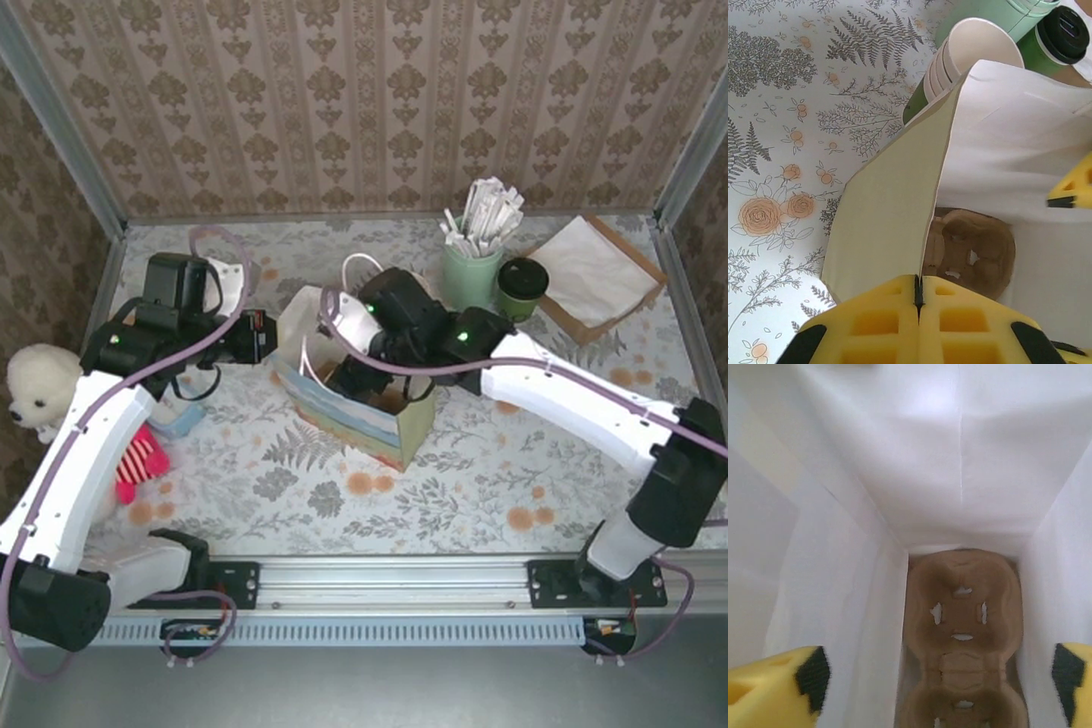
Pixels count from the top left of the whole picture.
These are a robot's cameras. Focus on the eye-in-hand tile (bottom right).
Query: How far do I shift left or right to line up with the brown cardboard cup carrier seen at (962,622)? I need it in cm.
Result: 2.4 cm to the right.
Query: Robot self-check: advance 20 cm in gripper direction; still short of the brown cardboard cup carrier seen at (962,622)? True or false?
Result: False.
